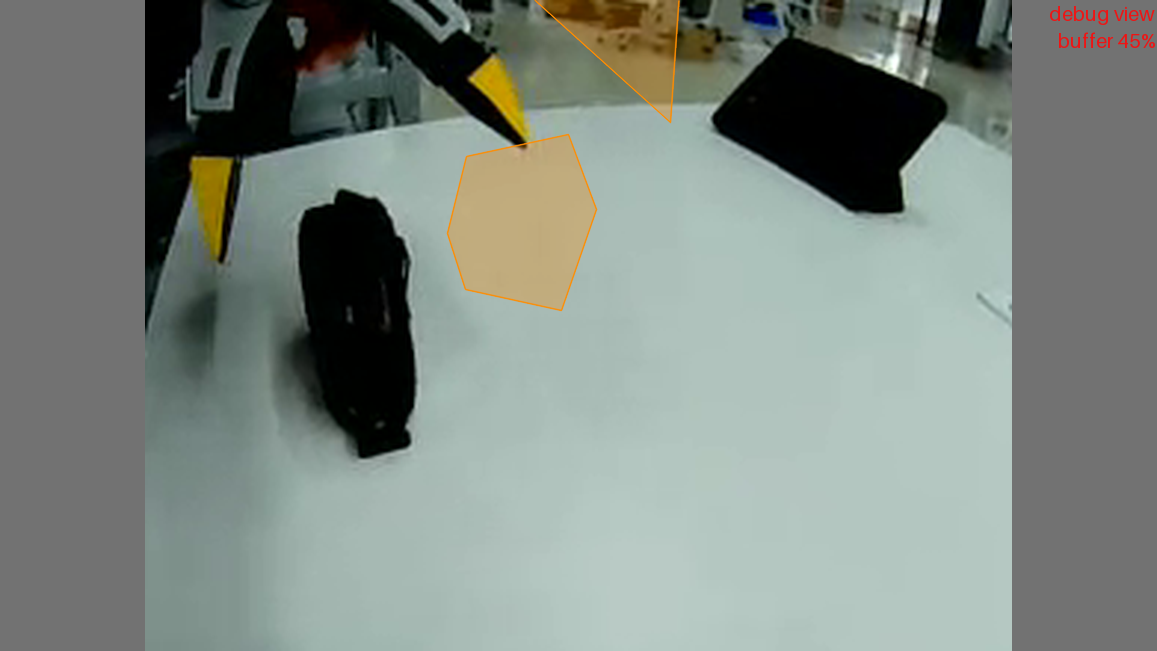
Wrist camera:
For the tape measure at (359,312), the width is 46 millimeters.
